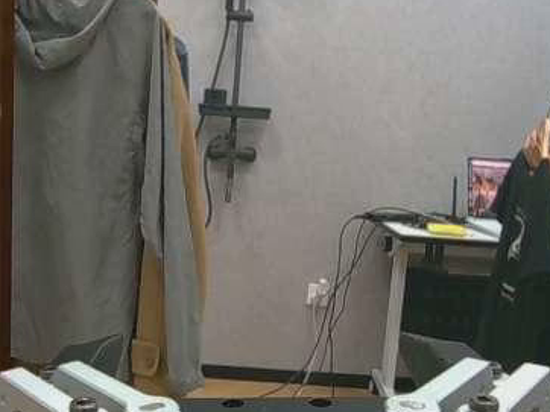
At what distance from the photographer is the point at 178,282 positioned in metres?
0.937

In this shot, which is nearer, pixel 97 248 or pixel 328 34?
pixel 97 248

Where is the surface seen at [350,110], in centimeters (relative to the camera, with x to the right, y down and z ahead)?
(29.5, -37.9, 240.5)

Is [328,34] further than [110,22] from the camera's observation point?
Yes

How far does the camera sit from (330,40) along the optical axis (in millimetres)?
2369

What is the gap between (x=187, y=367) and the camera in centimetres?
94.0

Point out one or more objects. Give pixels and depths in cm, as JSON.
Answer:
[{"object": "garment", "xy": [526, 234], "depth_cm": 149.5}, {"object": "desk", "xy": [458, 234], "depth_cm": 197.8}]

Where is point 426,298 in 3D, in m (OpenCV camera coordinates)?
(0.562, 0.347, 2.280)

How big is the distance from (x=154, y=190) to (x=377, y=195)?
1.636 meters

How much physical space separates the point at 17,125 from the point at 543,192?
1204 millimetres

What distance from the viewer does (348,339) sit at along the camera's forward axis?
8.181ft

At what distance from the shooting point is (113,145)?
0.951 metres

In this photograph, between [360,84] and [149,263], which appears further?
[360,84]

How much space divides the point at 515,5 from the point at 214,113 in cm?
125.1

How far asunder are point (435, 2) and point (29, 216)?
1.933 meters

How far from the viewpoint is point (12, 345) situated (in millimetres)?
976

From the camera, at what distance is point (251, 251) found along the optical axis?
8.020 ft

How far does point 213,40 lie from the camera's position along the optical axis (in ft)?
7.680
